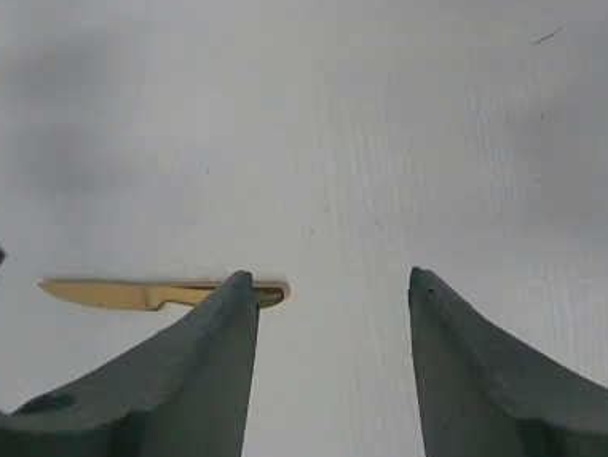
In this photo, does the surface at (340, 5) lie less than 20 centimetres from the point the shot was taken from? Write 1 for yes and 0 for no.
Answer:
0
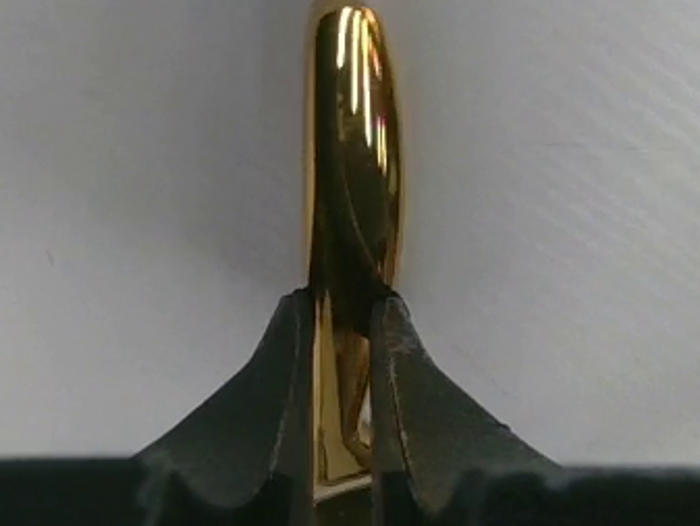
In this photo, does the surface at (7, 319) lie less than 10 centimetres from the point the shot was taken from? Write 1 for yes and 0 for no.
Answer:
0
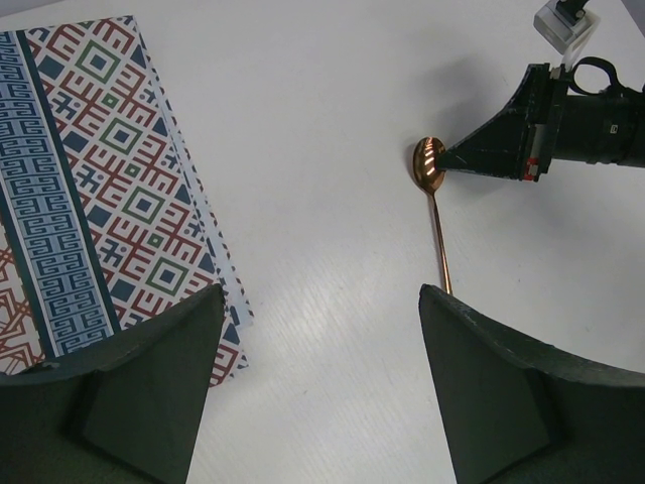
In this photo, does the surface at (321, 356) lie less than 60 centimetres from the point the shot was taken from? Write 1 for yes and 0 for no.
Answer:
1
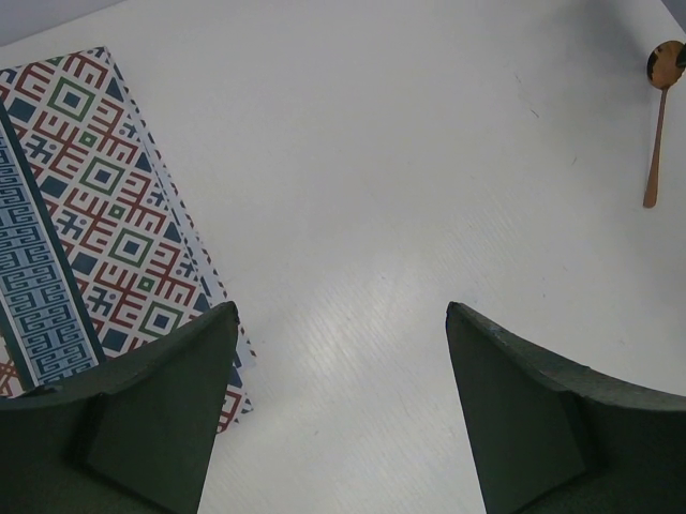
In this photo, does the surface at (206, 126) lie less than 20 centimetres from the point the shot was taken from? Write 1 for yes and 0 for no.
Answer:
0
